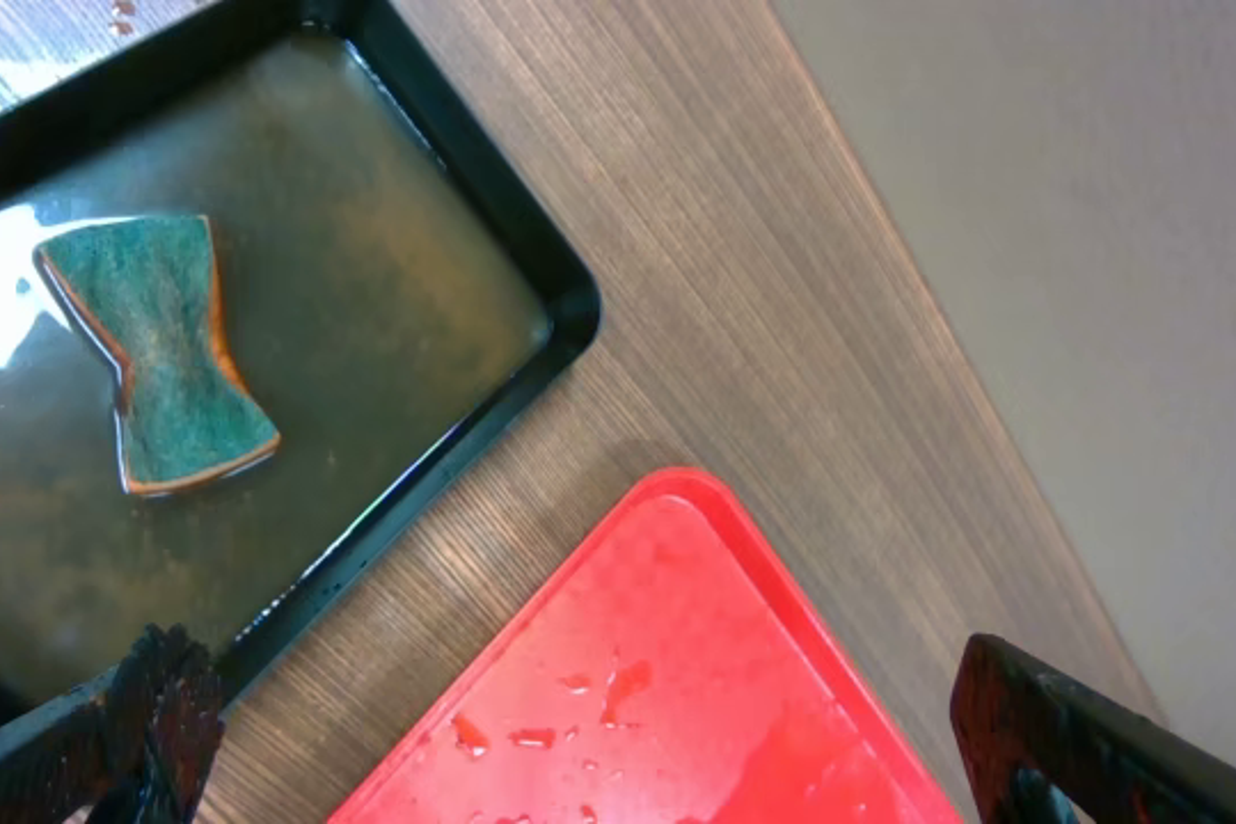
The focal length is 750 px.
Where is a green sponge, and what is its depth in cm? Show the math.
Position in the image: (133, 266)
Edges: (116, 223), (202, 480)
Apparent span = √((202 - 116)² + (480 - 223)²) = 271 px
Physical span ≈ 8.9 cm
Distance = focal length · physical span / apparent span = 750 · 8.9 / 271 = 24.6 cm
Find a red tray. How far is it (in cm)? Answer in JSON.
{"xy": [662, 701], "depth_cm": 37.9}
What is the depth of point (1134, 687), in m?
0.619
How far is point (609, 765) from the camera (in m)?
0.361
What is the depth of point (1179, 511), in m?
0.505
